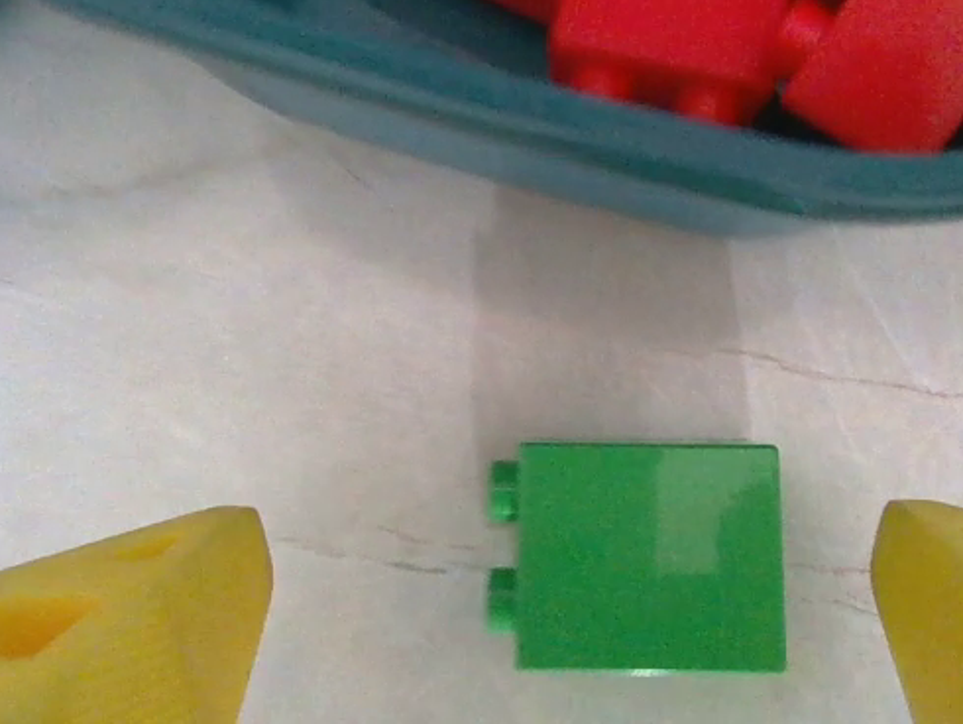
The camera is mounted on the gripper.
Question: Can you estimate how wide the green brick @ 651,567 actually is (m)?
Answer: 0.037 meters

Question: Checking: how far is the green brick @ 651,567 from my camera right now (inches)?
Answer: 4.3 inches

